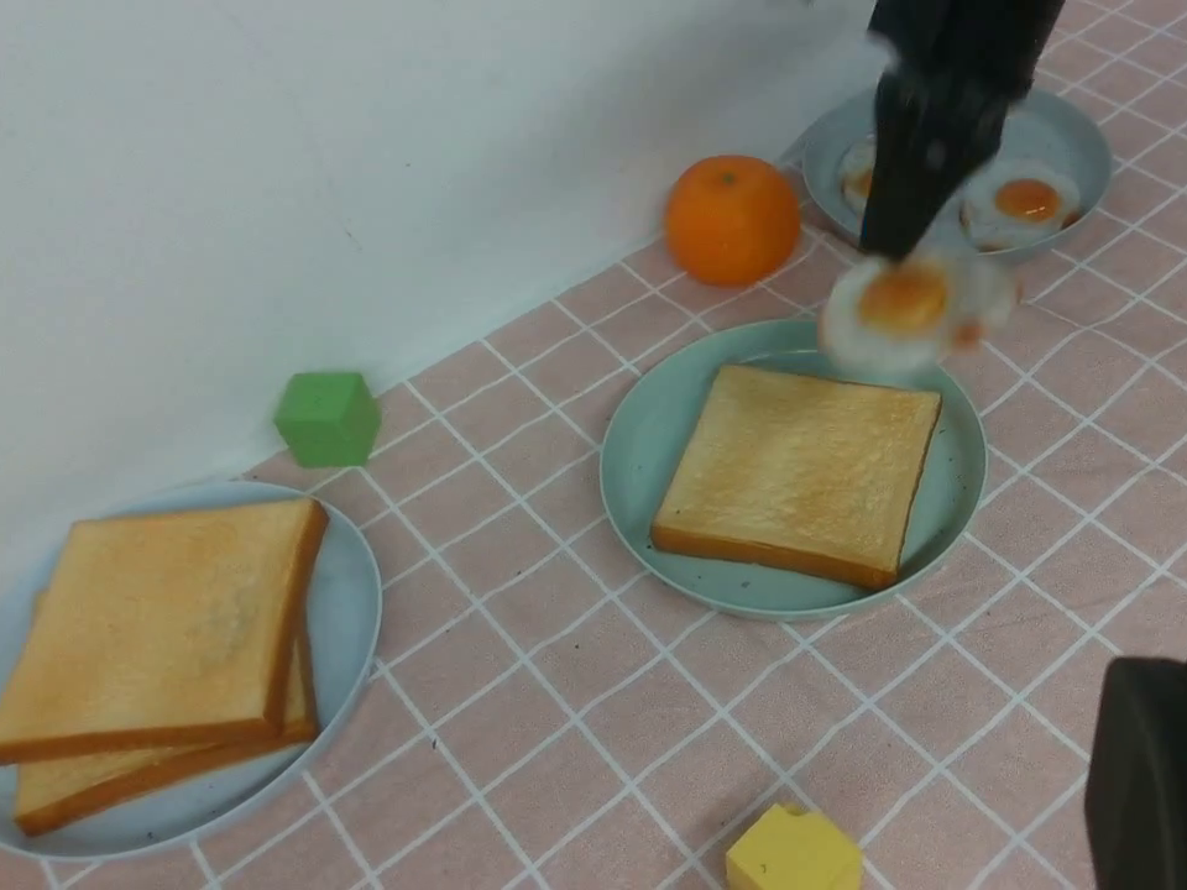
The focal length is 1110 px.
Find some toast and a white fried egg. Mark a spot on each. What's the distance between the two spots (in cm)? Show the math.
Toast: at (795, 480), depth ≈ 53.4 cm
White fried egg: at (1020, 195), depth ≈ 69.7 cm
Offset across the image ≈ 22.8 cm
Depth offset = 69.7 − 53.4 = 16.3 cm
Total distance = √(offset across the image² + depth offset²) = √(22.8² + 16.3²) = 28.0 cm
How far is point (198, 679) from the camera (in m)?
0.471
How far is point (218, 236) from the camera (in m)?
0.526
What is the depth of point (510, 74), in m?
0.575
